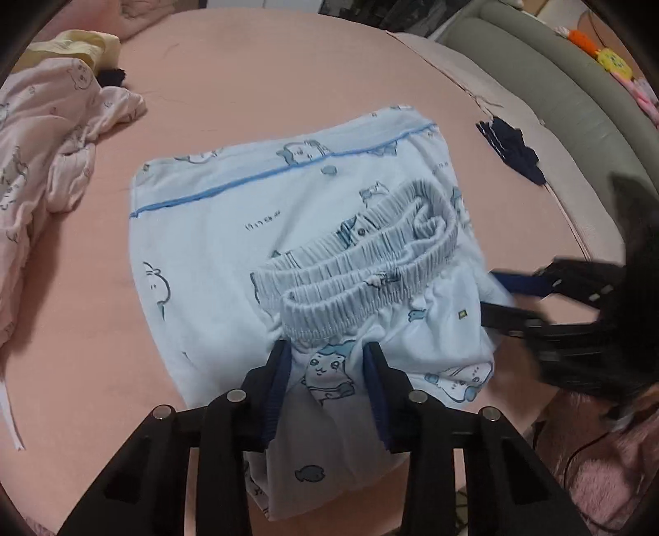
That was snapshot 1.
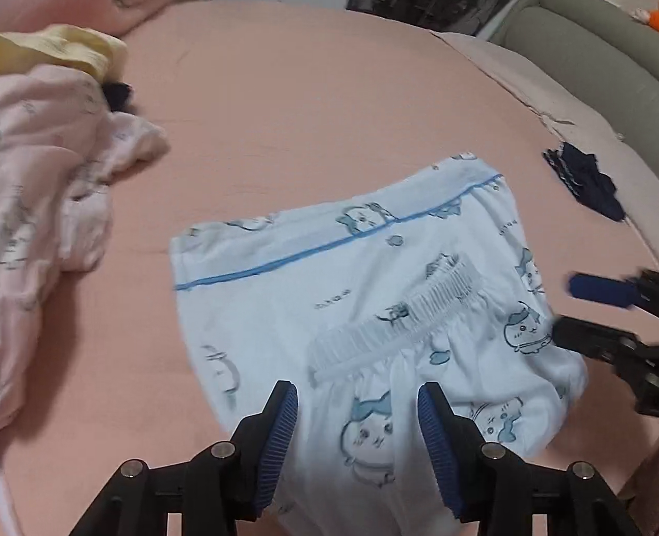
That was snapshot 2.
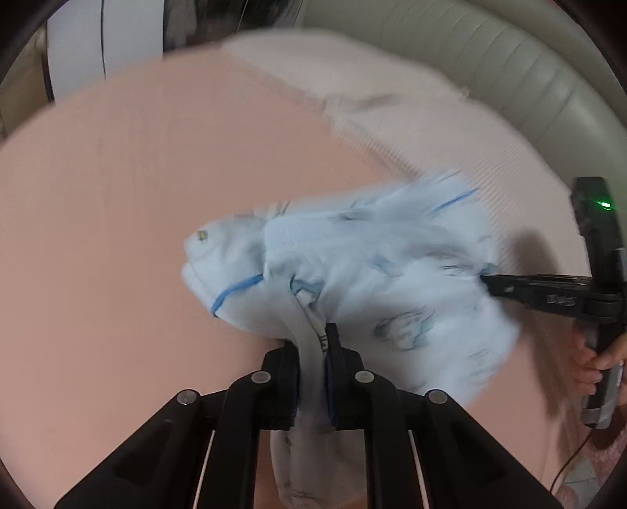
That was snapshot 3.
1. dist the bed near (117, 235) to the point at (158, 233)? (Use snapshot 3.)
about 4.6 centimetres
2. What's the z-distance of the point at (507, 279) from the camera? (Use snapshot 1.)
about 16.9 centimetres
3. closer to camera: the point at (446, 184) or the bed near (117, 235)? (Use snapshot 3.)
the bed near (117, 235)
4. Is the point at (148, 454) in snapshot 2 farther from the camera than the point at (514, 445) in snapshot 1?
yes
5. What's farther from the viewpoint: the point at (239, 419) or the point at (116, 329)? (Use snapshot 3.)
the point at (116, 329)
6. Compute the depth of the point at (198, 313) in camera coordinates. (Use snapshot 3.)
about 15.7 centimetres
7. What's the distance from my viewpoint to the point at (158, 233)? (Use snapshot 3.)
about 18.0 centimetres
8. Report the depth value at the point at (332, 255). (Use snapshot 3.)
about 16.4 centimetres
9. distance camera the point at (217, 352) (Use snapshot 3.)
about 14.7 centimetres
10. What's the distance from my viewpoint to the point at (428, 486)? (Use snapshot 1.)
about 4.2 centimetres
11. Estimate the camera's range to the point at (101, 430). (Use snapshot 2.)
about 14.4 centimetres
